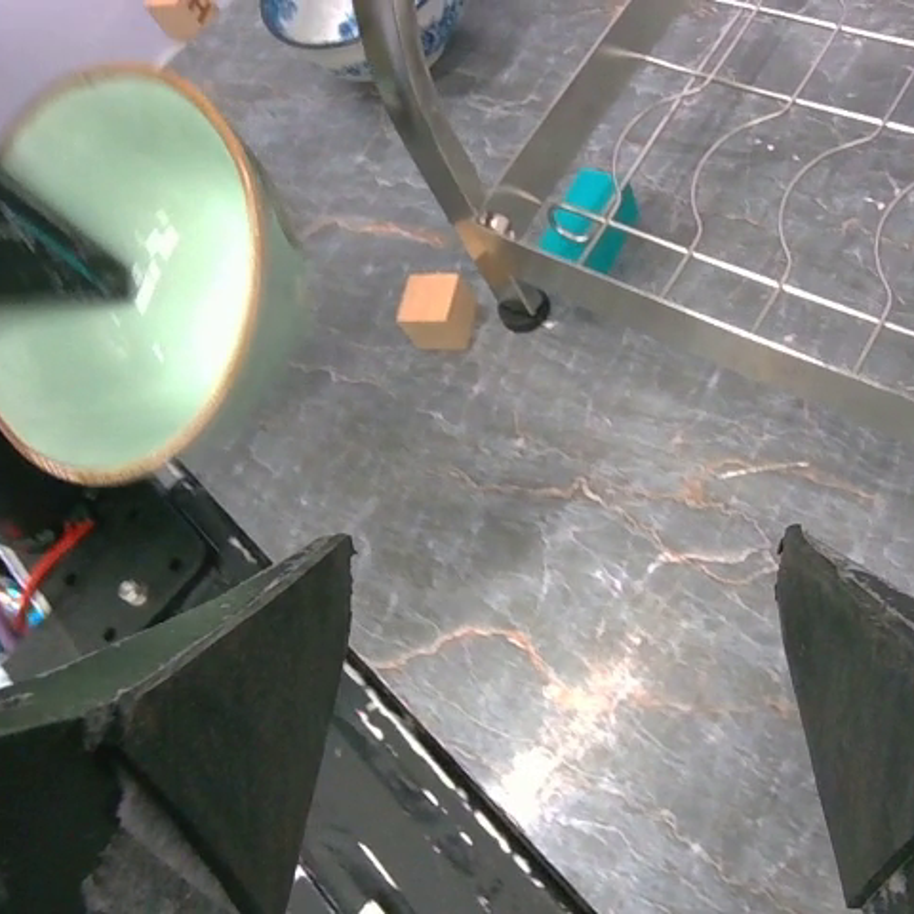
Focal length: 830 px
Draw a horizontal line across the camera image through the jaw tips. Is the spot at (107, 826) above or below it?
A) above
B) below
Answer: B
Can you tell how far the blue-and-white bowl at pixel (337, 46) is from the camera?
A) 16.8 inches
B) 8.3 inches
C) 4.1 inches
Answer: A
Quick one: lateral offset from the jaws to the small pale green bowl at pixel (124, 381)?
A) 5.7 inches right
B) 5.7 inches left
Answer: B
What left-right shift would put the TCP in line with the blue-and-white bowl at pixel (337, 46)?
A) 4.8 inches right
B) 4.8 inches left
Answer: B
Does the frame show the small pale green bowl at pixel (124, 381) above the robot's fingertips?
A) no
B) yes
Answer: B
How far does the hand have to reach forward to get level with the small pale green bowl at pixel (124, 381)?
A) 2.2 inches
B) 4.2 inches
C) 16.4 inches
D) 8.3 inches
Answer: B
